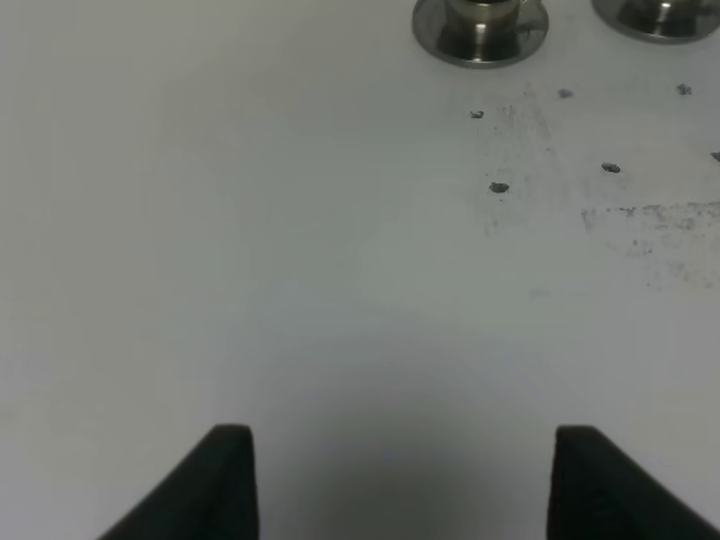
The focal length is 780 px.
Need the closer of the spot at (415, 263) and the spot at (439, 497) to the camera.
The spot at (439, 497)
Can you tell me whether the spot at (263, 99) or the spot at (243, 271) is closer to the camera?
The spot at (243, 271)
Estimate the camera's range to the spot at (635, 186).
About 459 mm
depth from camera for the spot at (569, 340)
About 399 mm
